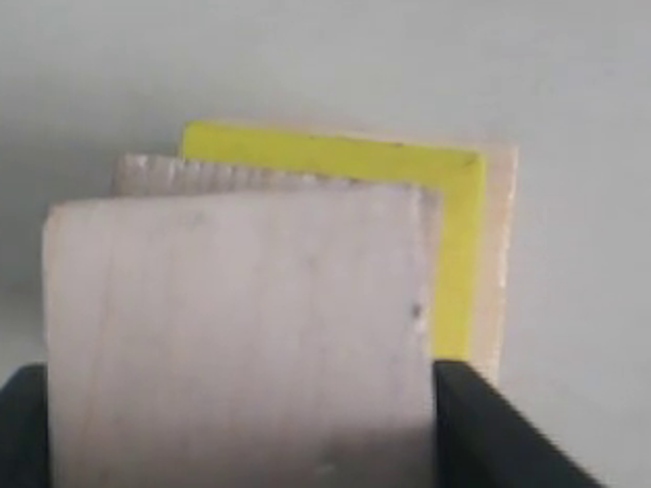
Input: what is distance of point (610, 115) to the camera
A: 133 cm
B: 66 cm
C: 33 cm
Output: C
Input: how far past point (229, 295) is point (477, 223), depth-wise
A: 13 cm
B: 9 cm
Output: B
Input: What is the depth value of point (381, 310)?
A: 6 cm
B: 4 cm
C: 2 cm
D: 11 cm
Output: D
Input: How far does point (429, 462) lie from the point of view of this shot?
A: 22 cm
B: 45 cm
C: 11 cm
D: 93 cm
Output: C
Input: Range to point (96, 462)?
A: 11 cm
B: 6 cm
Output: A
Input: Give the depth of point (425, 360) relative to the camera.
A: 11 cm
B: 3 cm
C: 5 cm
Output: A
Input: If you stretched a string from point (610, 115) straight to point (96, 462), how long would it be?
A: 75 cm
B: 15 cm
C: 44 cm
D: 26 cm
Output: D
